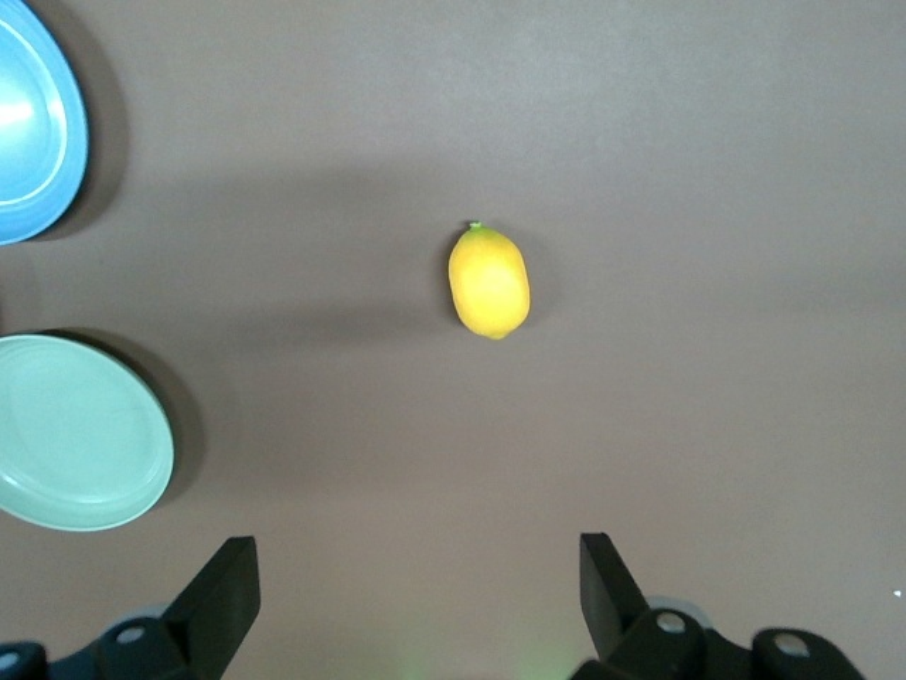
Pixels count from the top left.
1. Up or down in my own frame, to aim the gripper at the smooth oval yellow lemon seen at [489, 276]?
up
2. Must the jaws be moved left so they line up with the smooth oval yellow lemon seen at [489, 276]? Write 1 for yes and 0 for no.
0
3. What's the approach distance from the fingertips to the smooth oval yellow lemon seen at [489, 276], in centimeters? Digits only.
24.7
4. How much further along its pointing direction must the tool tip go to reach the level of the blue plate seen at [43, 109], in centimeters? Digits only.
26.3
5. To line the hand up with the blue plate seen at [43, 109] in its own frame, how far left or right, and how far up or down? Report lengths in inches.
11.4 to the left, then 7.9 up
